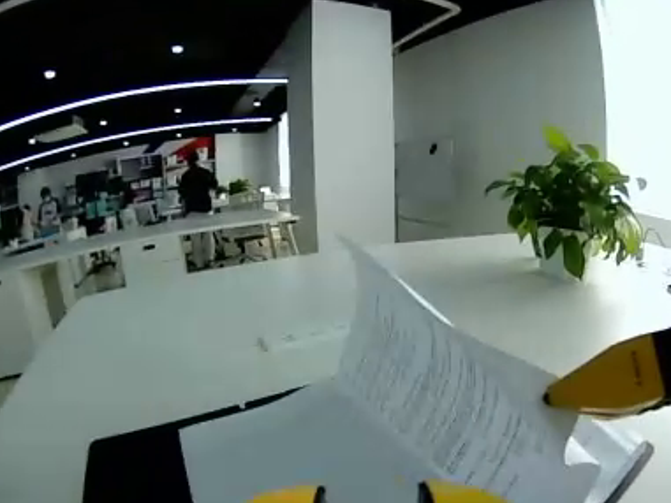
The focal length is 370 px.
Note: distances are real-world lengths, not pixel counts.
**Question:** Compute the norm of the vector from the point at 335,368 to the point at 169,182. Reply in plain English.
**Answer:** distance from the point at 335,368 to the point at 169,182 is roughly 17.1ft

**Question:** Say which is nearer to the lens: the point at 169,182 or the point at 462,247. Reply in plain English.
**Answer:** Of the point at 169,182 and the point at 462,247, the camera is closer to the point at 462,247.

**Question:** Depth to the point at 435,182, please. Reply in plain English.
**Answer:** The z-distance from the camera to the point at 435,182 is 11.1ft.

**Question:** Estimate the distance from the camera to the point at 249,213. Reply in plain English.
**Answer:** Judging by eye, the point at 249,213 is 10.0ft from the camera.

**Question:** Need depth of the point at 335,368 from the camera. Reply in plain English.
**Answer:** The photo places the point at 335,368 at a depth of 1.5ft.

